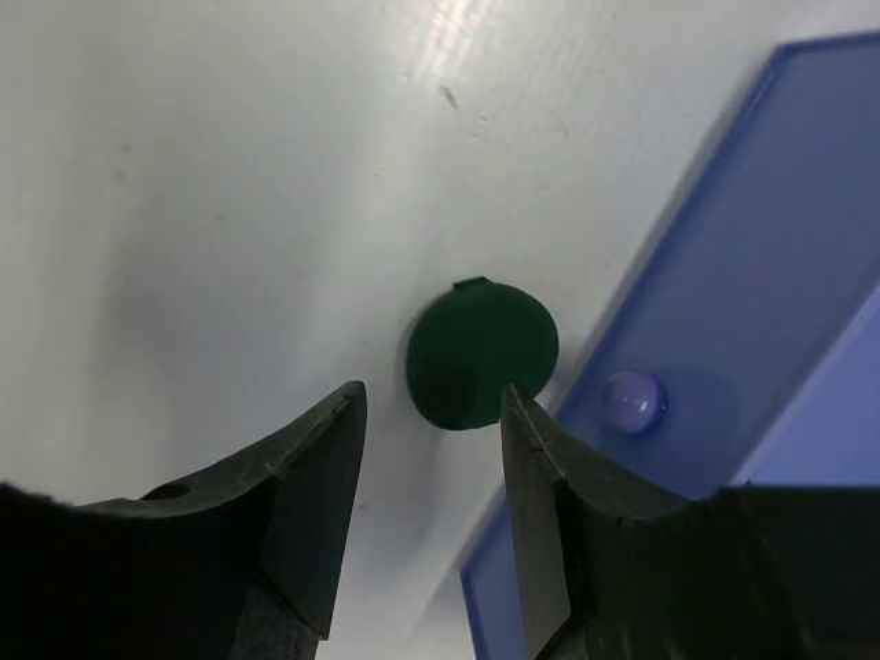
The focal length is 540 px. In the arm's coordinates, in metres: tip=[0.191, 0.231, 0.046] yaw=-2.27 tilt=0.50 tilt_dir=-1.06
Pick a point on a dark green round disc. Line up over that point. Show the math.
Dark green round disc: pixel (487, 337)
Going straight down, the gripper lands at: (417, 349)
Error right in the image: about 0.024 m
Error up in the image: about 0.003 m
Image right, in the arm's axes = (cos(yaw), sin(yaw)) = (cos(-2.27), sin(-2.27)) = (-0.644, -0.765)
Image up, in the arm's axes = (-sin(yaw), cos(yaw)) = (0.765, -0.644)
Move = error right * image right + error up * image up = 0.024 * (-0.644, -0.765) + 0.003 * (0.765, -0.644) = (-0.013, -0.020) m
Goal = tip + move = (0.191, 0.231) + (-0.013, -0.020) = (0.178, 0.211) m
Distance to move = sqrt((-0.013)^2 + (-0.020)^2) = 0.024 m
Already lined up (within 0.02 m)? 0.024 >= 0.02, so no
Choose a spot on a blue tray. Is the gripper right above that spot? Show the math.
Blue tray: pixel (750, 312)
Going straight down, the gripper lands at: (417, 349)
Error right in the image: about 0.084 m
Error up in the image: about 0.023 m
Image right, in the arm's axes = (cos(yaw), sin(yaw)) = (cos(-2.27), sin(-2.27)) = (-0.644, -0.765)
Image up, in the arm's axes = (-sin(yaw), cos(yaw)) = (0.765, -0.644)
Move = error right * image right + error up * image up = 0.084 * (-0.644, -0.765) + 0.023 * (0.765, -0.644) = (-0.037, -0.079) m
Goal = tip + move = (0.191, 0.231) + (-0.037, -0.079) = (0.154, 0.152) m
Distance to move = sqrt((-0.037)^2 + (-0.079)^2) = 0.087 m
Lined up (within 0.02 m)? 0.087 >= 0.02, so no
